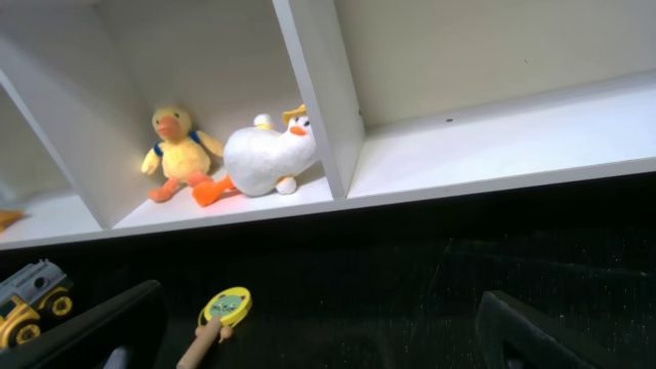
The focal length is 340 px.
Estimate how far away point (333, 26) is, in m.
0.388
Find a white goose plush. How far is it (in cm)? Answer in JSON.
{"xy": [270, 155], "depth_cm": 35.0}
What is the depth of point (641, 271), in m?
0.268
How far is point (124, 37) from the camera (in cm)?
45.8
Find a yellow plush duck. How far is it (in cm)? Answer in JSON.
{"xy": [180, 154], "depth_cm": 45.9}
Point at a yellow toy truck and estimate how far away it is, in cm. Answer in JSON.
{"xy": [35, 296], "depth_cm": 41.6}
